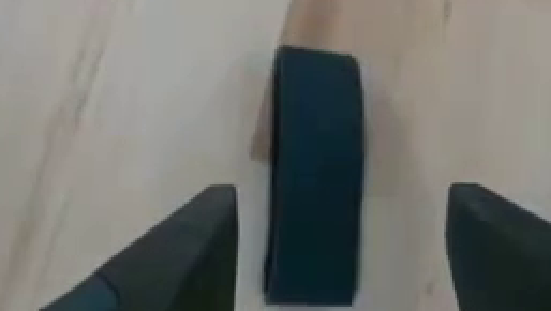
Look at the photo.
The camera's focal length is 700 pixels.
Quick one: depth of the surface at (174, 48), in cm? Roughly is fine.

The depth is 16 cm.

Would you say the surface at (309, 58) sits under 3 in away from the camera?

No

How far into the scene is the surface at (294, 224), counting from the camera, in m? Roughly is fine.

Maybe 0.15 m.

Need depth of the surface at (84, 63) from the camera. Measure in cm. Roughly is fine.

It's roughly 16 cm from the lens.

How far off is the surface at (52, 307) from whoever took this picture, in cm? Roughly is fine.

That's 7 cm.

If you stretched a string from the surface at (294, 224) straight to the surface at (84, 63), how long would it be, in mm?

The distance is about 59 mm.

